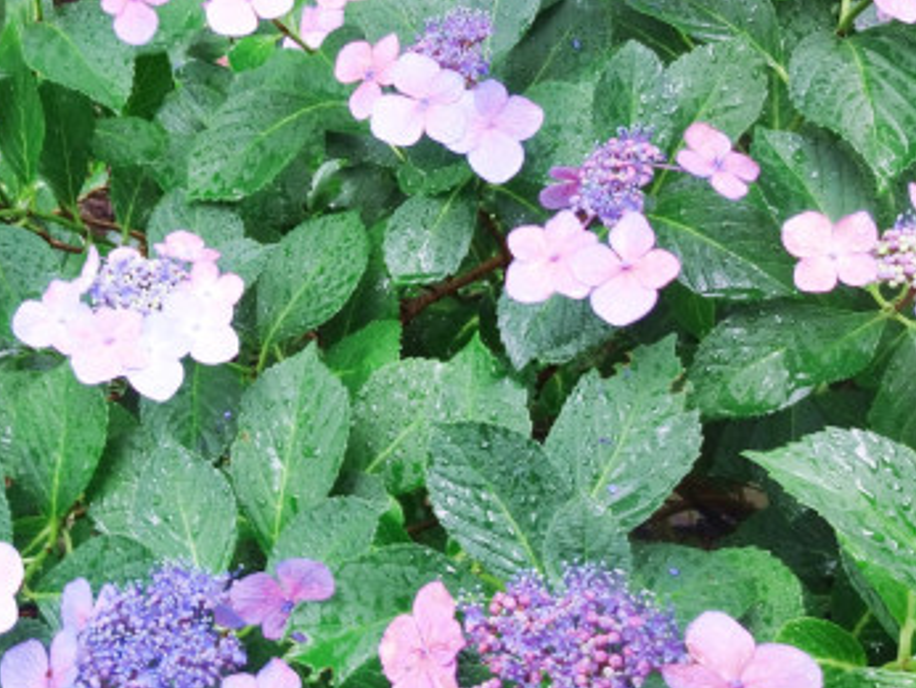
Operator: What's the distance to the green leaf at 289,443 from the camera position?
Robot: approximately 17.7 inches
